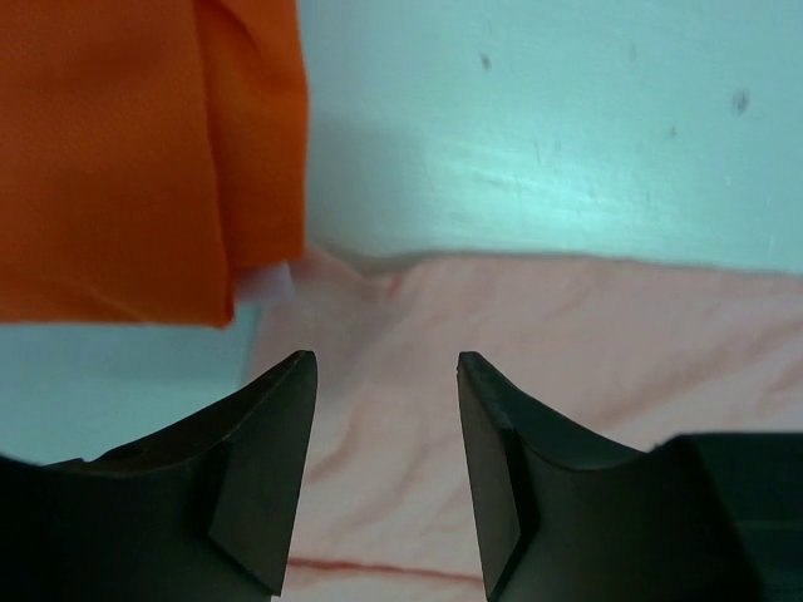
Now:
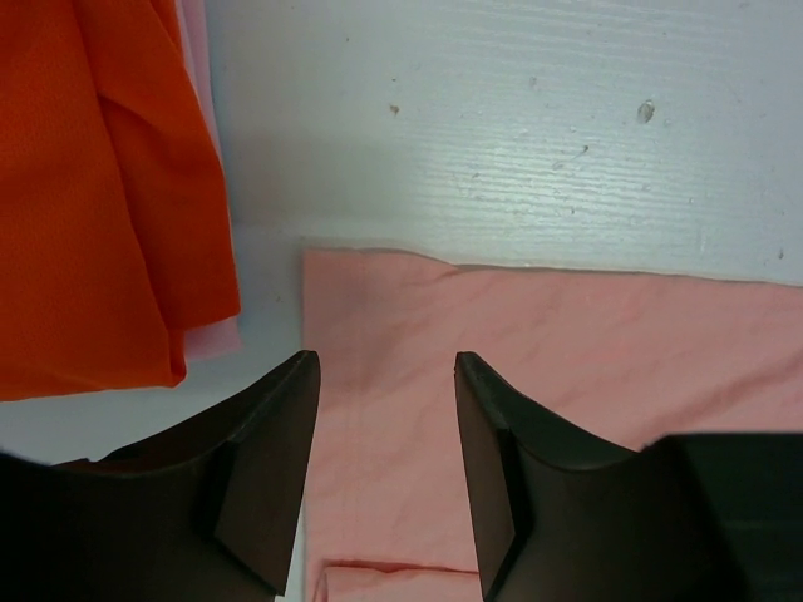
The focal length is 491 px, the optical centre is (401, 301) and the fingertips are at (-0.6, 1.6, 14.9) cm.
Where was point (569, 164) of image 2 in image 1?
[652, 149]
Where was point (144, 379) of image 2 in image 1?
[193, 317]
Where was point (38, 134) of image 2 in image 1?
[118, 16]
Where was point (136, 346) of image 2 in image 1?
[192, 278]
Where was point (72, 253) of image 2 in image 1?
[138, 163]
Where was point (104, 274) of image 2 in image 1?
[170, 191]
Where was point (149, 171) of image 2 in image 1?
[234, 82]
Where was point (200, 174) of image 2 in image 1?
[285, 95]
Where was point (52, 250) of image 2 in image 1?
[116, 155]
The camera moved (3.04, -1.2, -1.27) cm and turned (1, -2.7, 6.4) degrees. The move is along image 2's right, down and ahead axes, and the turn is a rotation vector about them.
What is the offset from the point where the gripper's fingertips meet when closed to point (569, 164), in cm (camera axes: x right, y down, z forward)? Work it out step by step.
Match in image 1: (652, 149)
Lens distortion: small
Without the rotation = (652, 149) rotated by (-1, 2.7, -6.4) degrees = (662, 126)
Shift in x = 662 − 569 = 93 px
Pixels from centre = 662 − 401 = 261 px
Depth = (focal length × move right − pixels from centre × move ahead) ÷ shift = (491 × 3.04 − 261 × (-1.27)) ÷ 93 = (1492.64 − (-331.47)) ÷ 93 = 1824.11 ÷ 93 = 19.6 cm
Right of the camera = (x − centre x) × depth ÷ focal length = (569 − 401) × 19.6 ÷ 491 = 6.7 cm
Down from the camera = (y − centre y) × depth ÷ focal length = (164 − 301) × 19.6 ÷ 491 = -5.5 cm
From the fingertips = (right, down, depth) − fingertips = (6.7, -5.5, 19.6) − (-0.6, 1.6, 14.9) = (7.3, -7.1, 4.7) cm
If I closed now, would that point be between the fingertips? no
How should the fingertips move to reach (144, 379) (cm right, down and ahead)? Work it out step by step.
Match in image 1: (193, 317)
Lens distortion: small
Without the rotation = (193, 317) rotated by (-1, 2.7, -6.4) degrees = (223, 347)
Shift in x = 223 − 144 = 79 px
Pixels from centre = 223 − 401 = -178 px
Depth = (focal length × move right − pixels from centre × move ahead) ÷ shift = (491 × 3.04 − (-178) × (-1.27)) ÷ 79 = (1492.64 − 226.06) ÷ 79 = 1266.58 ÷ 79 = 16.0 cm
Right of the camera = (x − centre x) × depth ÷ focal length = (144 − 401) × 16.0 ÷ 491 = -8.4 cm
Down from the camera = (y − centre y) × depth ÷ focal length = (379 − 301) × 16.0 ÷ 491 = 2.5 cm
From the fingertips = (right, down, depth) − fingertips = (-8.4, 2.5, 16.0) − (-0.6, 1.6, 14.9) = (-7.8, 0.9, 1.1) cm
If I closed now, would that point be between the fingertips? no
